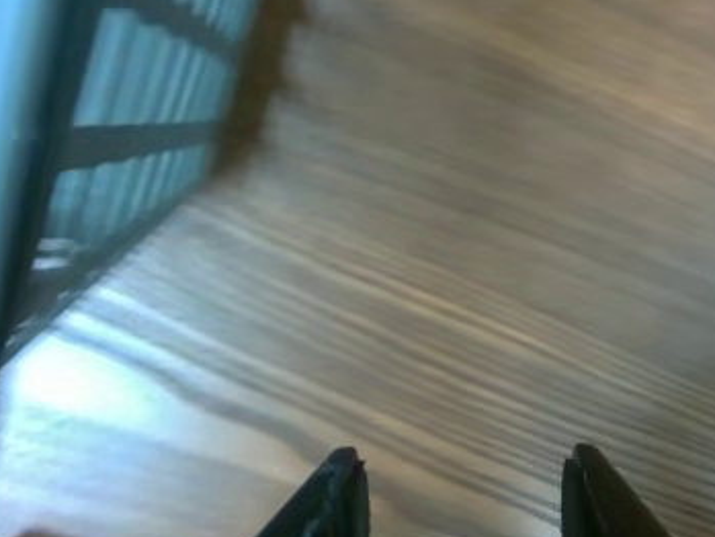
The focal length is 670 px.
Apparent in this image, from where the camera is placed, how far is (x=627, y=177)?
0.357 m

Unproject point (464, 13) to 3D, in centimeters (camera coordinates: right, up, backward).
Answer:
(5.7, 13.7, -34.8)

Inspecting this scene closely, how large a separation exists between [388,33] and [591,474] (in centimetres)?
31.3

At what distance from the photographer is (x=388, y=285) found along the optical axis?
379 mm

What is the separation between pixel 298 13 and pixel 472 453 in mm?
267

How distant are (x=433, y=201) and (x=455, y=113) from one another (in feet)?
0.164

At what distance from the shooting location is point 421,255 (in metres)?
0.374

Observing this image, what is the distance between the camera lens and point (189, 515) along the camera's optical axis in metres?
0.415

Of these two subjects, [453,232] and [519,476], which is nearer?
[453,232]

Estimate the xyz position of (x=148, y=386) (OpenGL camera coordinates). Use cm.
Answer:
(-11.5, -6.6, -40.0)

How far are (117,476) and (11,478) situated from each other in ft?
0.192

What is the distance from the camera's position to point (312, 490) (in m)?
0.082

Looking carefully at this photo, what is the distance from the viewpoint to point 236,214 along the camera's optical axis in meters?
0.378

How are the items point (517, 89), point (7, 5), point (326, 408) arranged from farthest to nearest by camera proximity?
point (326, 408) > point (517, 89) > point (7, 5)

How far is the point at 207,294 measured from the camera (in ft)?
1.270

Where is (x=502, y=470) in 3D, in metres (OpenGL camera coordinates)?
(0.088, -0.122, -0.396)

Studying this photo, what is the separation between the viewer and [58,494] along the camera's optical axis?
1.369ft

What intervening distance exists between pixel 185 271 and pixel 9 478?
0.159 meters

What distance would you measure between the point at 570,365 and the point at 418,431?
0.097m

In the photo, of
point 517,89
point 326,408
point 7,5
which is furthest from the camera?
point 326,408

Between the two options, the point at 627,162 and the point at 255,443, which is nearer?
the point at 627,162

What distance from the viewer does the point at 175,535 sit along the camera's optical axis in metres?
0.418

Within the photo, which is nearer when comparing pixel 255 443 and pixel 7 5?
pixel 7 5
